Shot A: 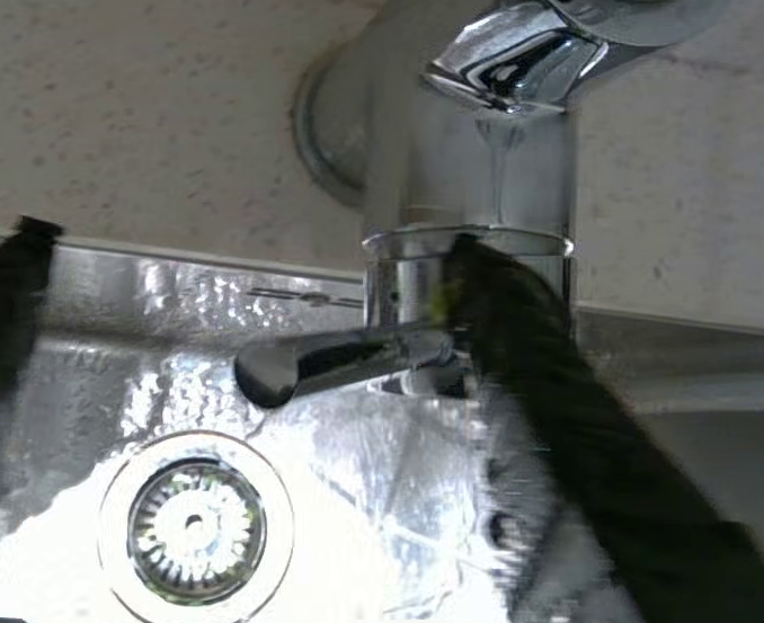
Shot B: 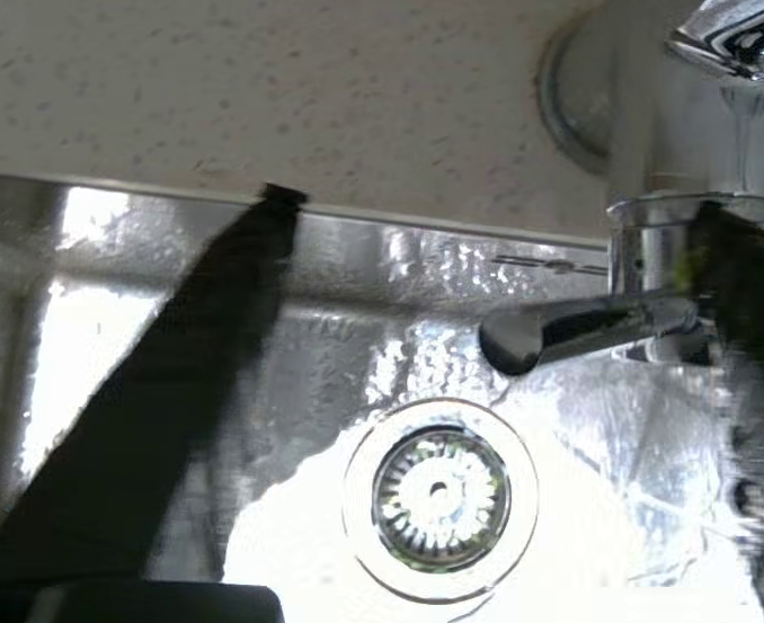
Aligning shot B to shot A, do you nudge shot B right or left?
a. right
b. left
b. left
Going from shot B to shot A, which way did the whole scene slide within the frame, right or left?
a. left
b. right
a. left
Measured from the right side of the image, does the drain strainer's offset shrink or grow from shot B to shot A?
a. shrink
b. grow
b. grow
